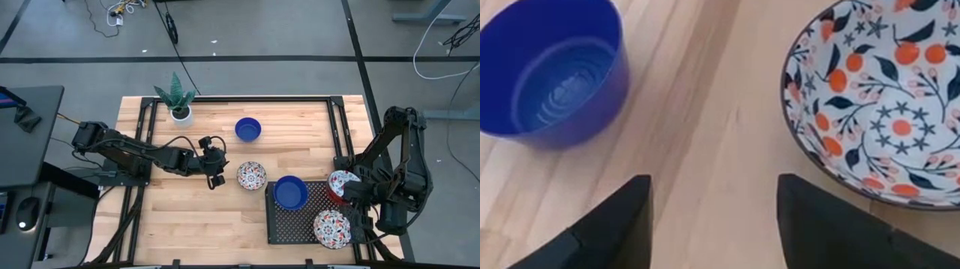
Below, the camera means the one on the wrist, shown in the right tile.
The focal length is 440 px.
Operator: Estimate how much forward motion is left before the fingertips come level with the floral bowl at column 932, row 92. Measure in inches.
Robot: ~5.1in
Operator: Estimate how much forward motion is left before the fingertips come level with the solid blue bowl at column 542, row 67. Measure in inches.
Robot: ~9.3in
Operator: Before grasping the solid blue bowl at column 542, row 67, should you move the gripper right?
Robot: no
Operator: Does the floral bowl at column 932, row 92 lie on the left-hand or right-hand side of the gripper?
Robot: right
